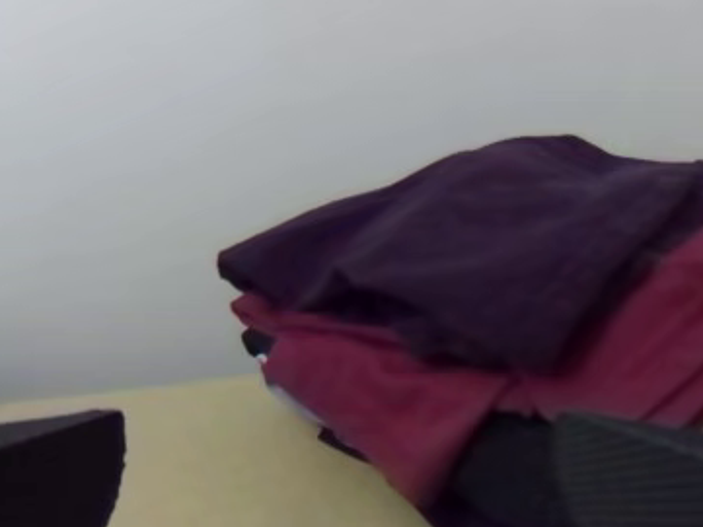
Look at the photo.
For the surface at (456, 349) versus the surface at (308, 306), closer to the camera is the surface at (456, 349).
The surface at (240, 364) is at a depth of 25 inches.
The segment joining the surface at (388, 467) and the surface at (341, 90) has a length of 15 inches.
Between the surface at (495, 382) and the surface at (341, 90), the one that comes first in depth is the surface at (495, 382).
Between the surface at (672, 317) and the surface at (388, 467), the nearer to the camera turns out to be the surface at (672, 317).
